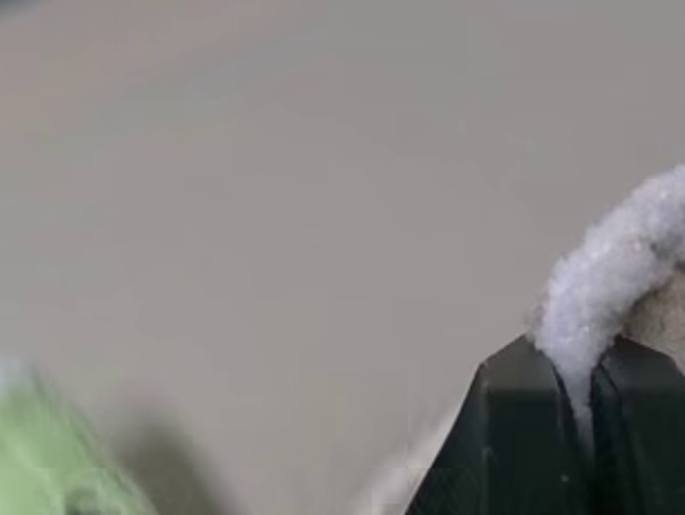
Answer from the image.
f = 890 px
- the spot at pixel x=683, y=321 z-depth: 9.6 centimeters.
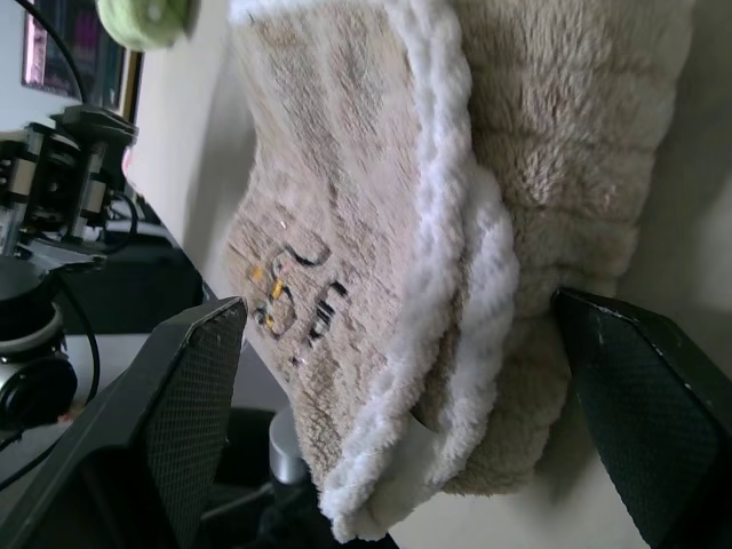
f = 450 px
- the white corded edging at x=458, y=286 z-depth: 8.0 centimeters.
